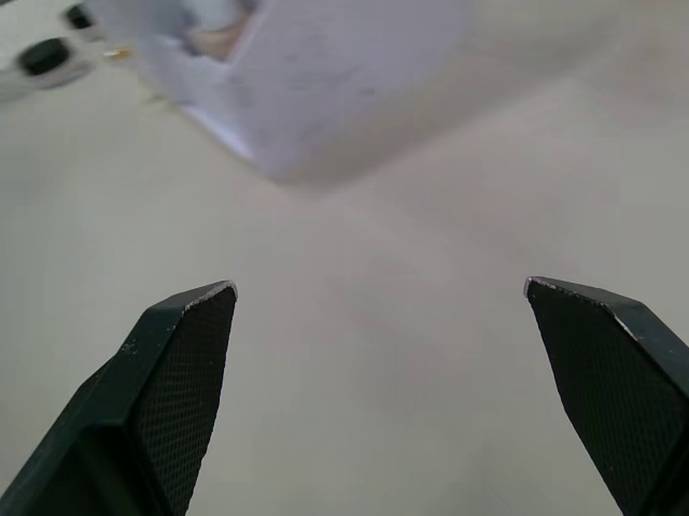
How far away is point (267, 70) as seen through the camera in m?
0.23

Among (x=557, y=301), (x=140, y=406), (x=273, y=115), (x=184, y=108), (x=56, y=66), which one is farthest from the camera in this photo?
(x=56, y=66)

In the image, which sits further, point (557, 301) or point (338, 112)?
point (338, 112)

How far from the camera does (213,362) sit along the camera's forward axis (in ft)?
0.28

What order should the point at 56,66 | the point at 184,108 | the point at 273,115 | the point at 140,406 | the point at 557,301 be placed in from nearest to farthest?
the point at 140,406
the point at 557,301
the point at 273,115
the point at 184,108
the point at 56,66

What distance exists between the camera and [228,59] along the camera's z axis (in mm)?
214

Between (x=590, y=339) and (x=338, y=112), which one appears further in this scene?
(x=338, y=112)

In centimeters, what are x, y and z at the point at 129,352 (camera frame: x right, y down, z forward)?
(-3.3, 1.5, 6.4)

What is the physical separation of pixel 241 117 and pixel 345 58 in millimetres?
75

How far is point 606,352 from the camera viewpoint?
72mm

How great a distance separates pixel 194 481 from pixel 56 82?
490mm

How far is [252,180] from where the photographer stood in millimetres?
265

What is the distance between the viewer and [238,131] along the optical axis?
0.789ft

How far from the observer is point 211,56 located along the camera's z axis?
231 mm

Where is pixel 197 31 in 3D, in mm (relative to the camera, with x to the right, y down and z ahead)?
(-79, -117, 226)

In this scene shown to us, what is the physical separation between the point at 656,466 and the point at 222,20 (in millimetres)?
250

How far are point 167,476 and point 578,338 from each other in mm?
75

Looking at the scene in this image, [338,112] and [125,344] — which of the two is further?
[338,112]

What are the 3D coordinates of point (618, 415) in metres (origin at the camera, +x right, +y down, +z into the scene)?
(0.045, 0.027, 0.070)

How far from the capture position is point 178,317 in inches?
2.78

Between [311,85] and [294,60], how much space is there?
0.02 meters

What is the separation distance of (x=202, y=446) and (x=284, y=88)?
0.21 meters

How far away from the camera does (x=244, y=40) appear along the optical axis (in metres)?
0.21
